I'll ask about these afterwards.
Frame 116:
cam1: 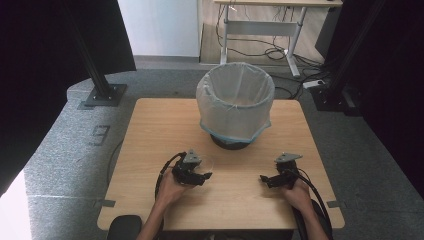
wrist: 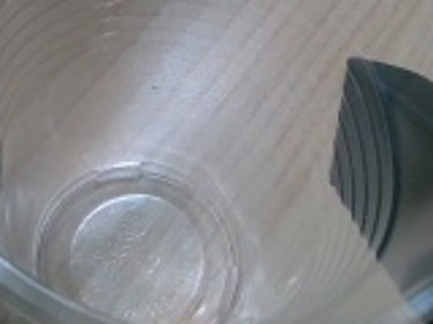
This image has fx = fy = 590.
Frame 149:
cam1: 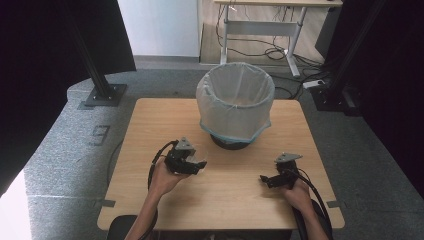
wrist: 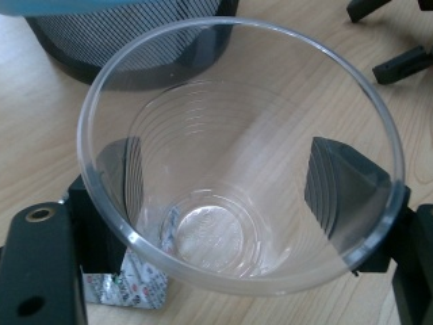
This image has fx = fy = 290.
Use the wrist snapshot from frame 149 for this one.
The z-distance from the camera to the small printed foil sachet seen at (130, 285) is 16.3 centimetres.
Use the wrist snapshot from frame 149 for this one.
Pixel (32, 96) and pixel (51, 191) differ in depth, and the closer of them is pixel (51, 191).
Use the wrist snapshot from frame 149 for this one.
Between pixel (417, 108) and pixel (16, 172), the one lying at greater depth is pixel (417, 108).
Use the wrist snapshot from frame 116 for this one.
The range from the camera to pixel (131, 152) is 15.8 centimetres.
